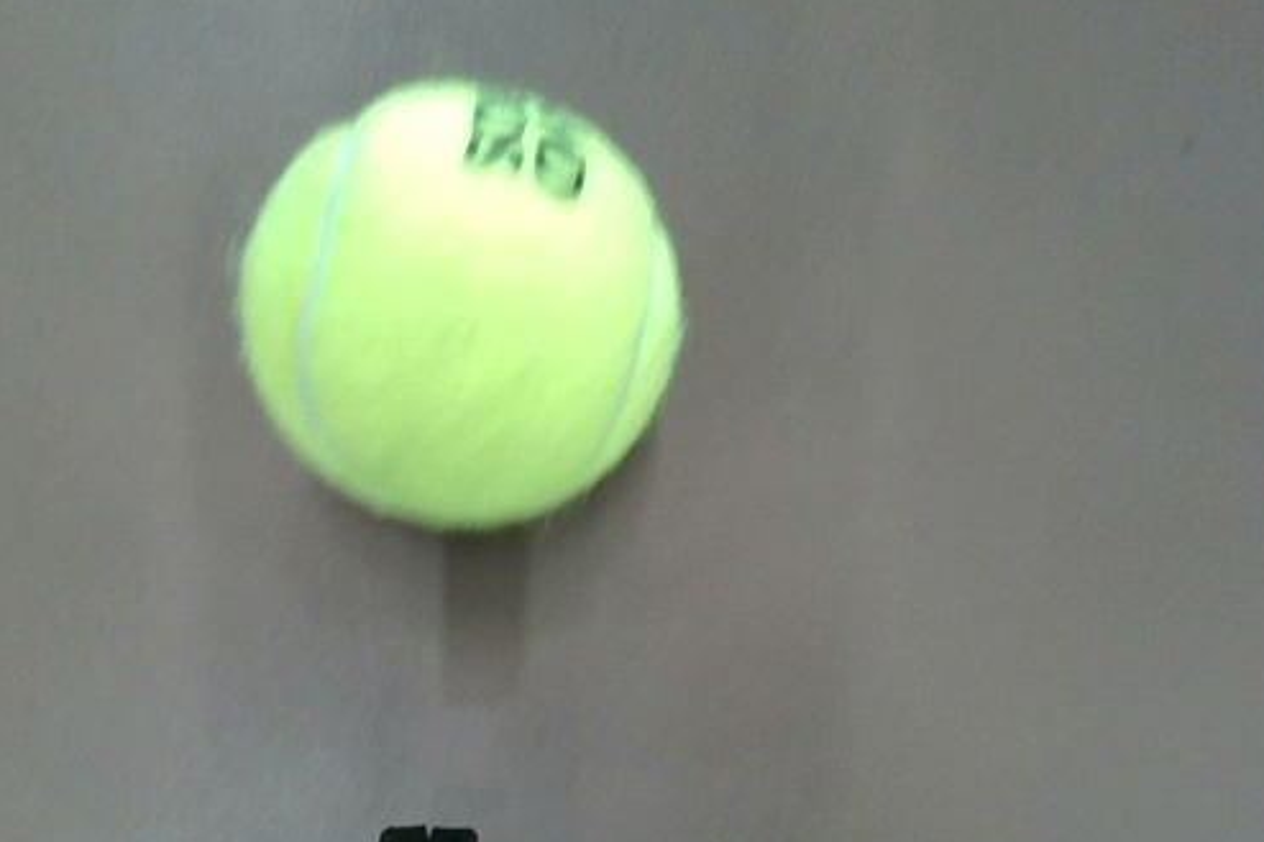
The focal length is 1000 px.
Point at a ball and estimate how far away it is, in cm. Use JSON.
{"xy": [464, 303], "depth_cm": 13.5}
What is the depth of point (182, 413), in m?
0.19
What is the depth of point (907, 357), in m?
0.20
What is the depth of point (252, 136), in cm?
18.5
